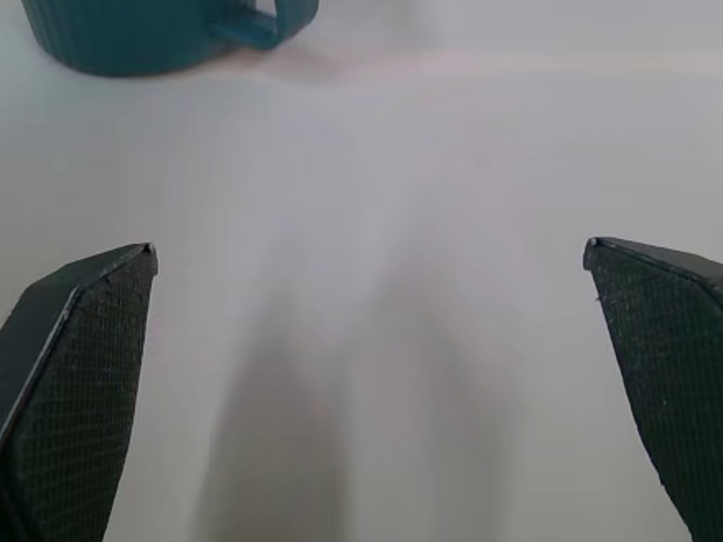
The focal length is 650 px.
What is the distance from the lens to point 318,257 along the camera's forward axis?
0.531 feet

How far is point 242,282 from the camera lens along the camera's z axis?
154 millimetres

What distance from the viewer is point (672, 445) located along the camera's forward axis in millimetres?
83

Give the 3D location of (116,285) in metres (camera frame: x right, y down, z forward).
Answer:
(-0.032, 0.002, 0.082)

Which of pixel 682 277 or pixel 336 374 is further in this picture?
pixel 336 374

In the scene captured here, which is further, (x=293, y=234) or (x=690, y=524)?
(x=293, y=234)

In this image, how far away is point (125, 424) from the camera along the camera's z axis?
0.082 m

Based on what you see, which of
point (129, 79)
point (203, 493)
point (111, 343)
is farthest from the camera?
point (129, 79)

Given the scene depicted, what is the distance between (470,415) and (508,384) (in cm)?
1.2

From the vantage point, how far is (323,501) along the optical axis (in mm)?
124

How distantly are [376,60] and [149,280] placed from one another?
5.80 inches

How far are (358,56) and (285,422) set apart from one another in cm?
13.5

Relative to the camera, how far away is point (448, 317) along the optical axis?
0.153 meters

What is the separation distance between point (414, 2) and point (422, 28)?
17mm

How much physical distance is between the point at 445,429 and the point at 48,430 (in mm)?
89

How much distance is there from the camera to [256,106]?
0.657 ft

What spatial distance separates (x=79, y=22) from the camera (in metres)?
0.177

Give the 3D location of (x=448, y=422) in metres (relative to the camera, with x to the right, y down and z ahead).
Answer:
(0.017, 0.031, 0.136)

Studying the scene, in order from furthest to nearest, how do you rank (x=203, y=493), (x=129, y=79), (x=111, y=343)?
(x=129, y=79), (x=203, y=493), (x=111, y=343)

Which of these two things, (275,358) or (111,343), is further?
(275,358)

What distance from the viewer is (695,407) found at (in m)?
0.079

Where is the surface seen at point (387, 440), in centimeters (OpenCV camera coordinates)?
(0.5, 3.4, 13.3)
